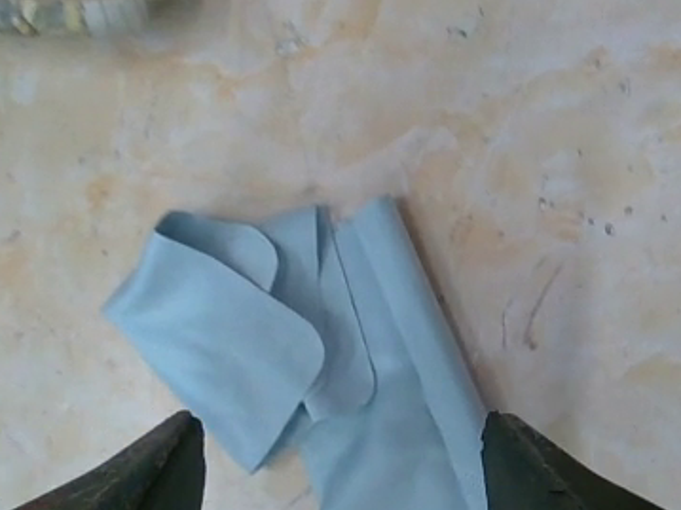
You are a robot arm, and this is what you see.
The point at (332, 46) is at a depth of 25.3cm.
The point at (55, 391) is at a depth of 27.5cm.
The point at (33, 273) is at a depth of 28.4cm.
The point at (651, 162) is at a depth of 21.7cm.
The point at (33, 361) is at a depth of 28.0cm.
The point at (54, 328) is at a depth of 27.8cm.
